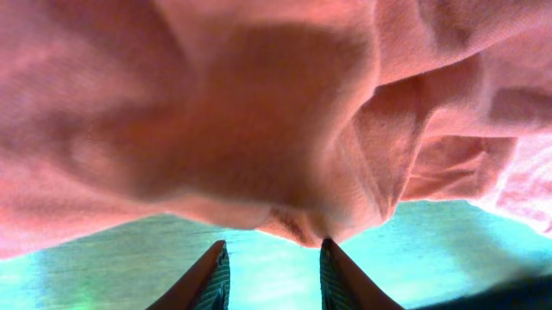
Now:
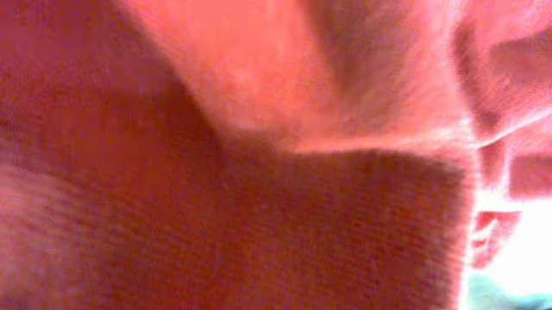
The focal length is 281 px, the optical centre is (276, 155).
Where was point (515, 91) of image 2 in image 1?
[485, 11]
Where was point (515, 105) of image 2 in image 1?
[485, 23]
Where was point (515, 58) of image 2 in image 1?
out of view
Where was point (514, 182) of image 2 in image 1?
[498, 111]
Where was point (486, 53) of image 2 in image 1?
out of view
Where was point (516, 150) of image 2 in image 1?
[499, 82]
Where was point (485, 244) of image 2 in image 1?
[475, 174]
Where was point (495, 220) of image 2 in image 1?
[483, 152]
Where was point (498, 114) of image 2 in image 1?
[470, 32]
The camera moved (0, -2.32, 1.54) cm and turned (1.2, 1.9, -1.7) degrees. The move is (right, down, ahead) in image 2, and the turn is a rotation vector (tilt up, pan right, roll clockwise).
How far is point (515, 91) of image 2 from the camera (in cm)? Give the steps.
In image 1: (485, 11)
Lens distortion: small
Without the rotation = (485, 11) rotated by (-1.2, -1.9, 1.7) degrees = (473, 28)
Parallax in y = 28 - 91 = -63 px
Pixels from centre = 28 - 155 = -127 px
Depth = (focal length * move down - pixels from centre * move ahead) / parallax = (281 * (-2.32) - (-127) * 1.54) / (-63) = (-651.92 - (-195.58)) / (-63) = -456.34 / (-63) = 7.2 cm
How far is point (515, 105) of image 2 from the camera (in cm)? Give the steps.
In image 1: (485, 23)
Lens distortion: small
Without the rotation = (485, 23) rotated by (-1.2, -1.9, 1.7) degrees = (473, 39)
Parallax in y = 39 - 105 = -66 px
Pixels from centre = 39 - 155 = -116 px
Depth = (focal length * move down - pixels from centre * move ahead) / parallax = (281 * (-2.32) - (-116) * 1.54) / (-66) = (-651.92 - (-178.64)) / (-66) = -473.28 / (-66) = 7.2 cm
